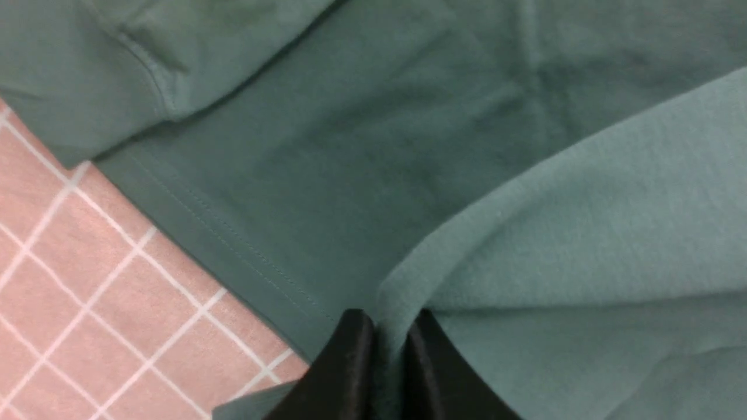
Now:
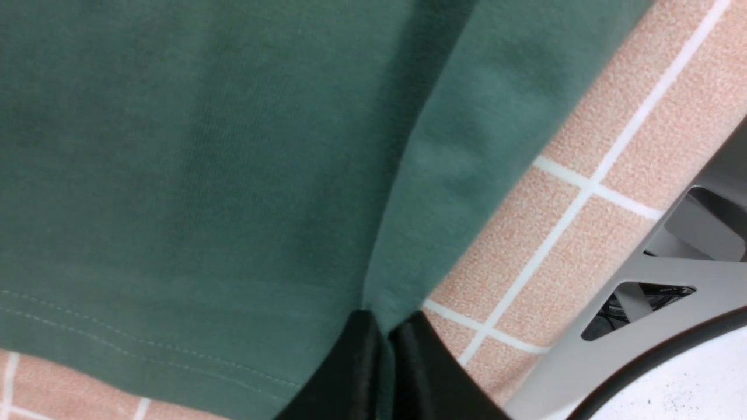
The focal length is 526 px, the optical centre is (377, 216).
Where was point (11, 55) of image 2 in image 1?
out of view
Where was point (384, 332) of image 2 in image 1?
on the gripper
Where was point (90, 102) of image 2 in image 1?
out of view
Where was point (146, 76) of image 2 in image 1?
out of view
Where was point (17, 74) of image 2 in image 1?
out of view
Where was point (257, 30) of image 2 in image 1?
out of view
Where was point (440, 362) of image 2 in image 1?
on the gripper
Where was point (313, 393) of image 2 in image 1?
on the gripper
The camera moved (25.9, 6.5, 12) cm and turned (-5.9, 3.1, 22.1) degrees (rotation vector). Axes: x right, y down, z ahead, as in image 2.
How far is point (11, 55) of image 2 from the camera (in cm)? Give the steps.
Same point in image 1: out of view, so can't triangulate
Depth ≈ 13.5 cm
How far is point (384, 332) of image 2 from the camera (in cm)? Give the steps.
Same point in image 1: it moves with the camera, so can't triangulate
Depth ≈ 10.9 cm
